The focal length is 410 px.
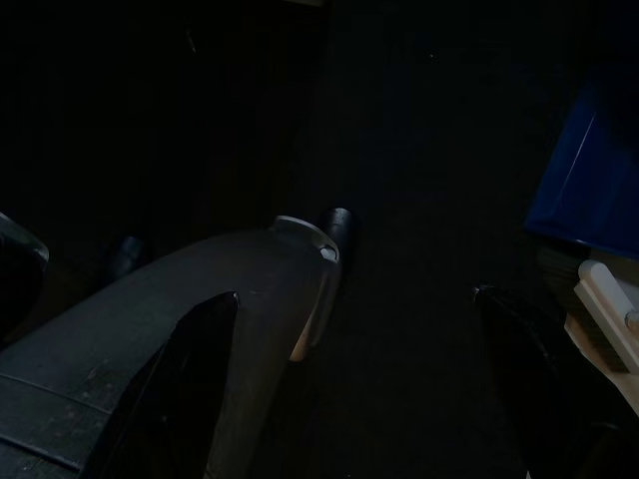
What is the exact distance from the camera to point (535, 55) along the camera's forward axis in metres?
0.544

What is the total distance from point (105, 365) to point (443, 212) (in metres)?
0.541

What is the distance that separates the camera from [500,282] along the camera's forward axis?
0.592m

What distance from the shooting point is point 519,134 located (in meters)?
0.562

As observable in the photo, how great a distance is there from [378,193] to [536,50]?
0.952 ft

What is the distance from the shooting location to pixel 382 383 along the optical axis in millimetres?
626

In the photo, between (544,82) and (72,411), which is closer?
(72,411)

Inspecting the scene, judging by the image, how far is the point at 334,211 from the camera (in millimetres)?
586

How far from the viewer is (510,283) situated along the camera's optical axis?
59.1 centimetres

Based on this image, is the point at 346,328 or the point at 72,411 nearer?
the point at 72,411

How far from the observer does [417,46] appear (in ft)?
1.802

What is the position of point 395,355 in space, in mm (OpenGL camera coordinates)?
(115, -184, -619)

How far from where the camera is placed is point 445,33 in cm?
54.5

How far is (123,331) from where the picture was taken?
0.115 metres

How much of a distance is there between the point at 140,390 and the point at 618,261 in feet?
1.954

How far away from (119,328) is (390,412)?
598 mm

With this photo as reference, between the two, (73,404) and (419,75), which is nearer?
(73,404)

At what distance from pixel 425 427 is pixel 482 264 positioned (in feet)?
0.905

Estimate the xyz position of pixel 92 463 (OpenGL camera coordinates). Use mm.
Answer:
(-37, -36, -63)

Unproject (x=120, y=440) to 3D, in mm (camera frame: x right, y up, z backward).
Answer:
(-33, -33, -64)

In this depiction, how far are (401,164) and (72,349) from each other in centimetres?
52.3
